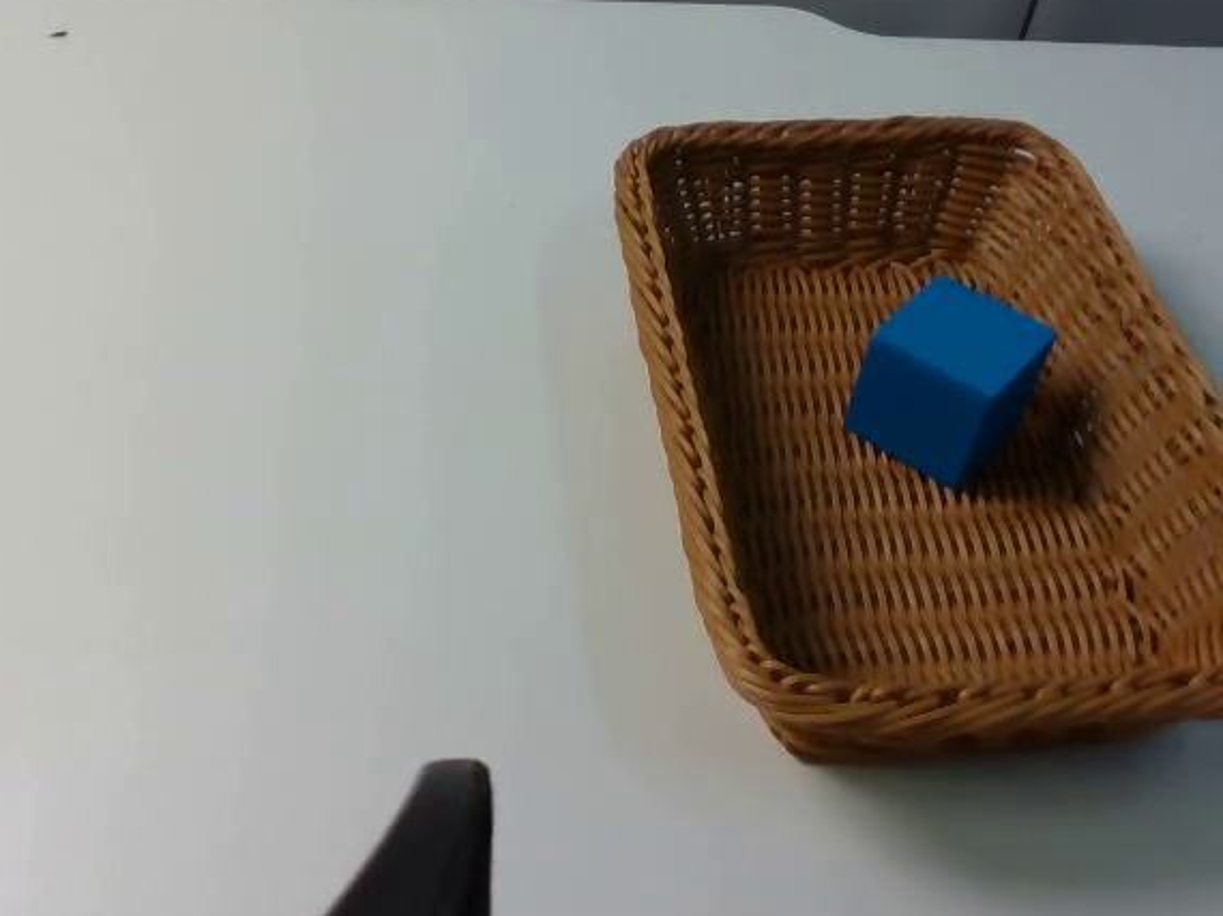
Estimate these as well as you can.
A grasp on the blue cube requires a jaw opening of about sixty-four millimetres.
Measured in 3D, the distance from the blue cube @ (953, 363) to the basket @ (895, 614) is ninety-four millimetres.
Relative to the camera, the basket sits at a depth of four hundred seventy-seven millimetres.
